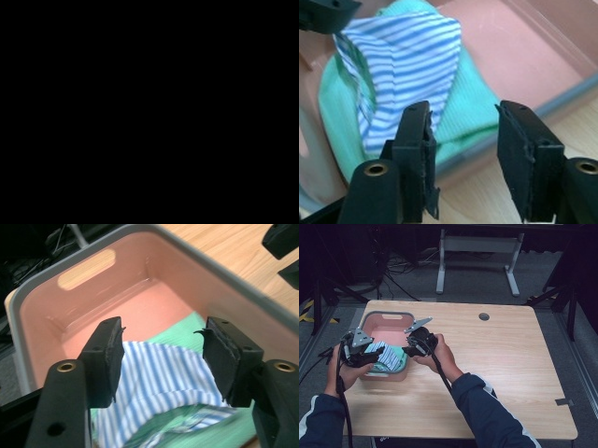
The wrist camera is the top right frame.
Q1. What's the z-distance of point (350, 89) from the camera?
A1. 242 millimetres.

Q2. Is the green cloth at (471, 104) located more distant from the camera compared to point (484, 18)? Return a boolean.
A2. False

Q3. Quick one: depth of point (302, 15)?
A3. 117 millimetres.

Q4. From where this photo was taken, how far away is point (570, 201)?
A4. 69 millimetres.

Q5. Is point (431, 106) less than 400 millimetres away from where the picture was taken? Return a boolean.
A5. True

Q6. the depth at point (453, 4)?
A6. 309 millimetres.

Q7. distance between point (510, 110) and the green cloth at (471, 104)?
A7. 123 millimetres.

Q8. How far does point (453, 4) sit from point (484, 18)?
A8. 40 millimetres.

